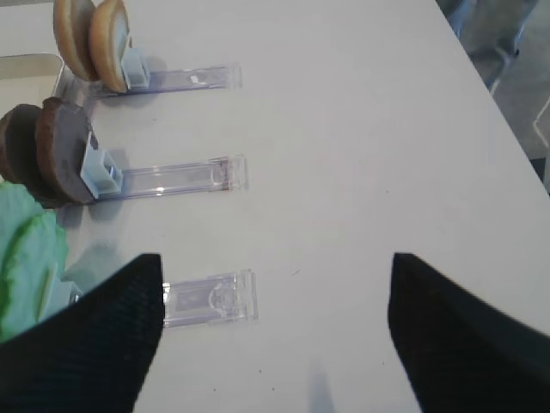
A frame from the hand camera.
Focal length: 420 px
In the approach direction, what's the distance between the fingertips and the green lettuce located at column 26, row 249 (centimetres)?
Around 11.2 cm.

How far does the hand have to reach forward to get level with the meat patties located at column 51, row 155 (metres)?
Around 0.182 m.

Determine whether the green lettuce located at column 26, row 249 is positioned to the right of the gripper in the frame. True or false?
False.

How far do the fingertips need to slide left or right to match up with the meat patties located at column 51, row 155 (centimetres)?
15.7 cm to the left.

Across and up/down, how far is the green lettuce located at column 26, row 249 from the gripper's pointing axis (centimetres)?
14.4 cm to the left, 5.2 cm down.

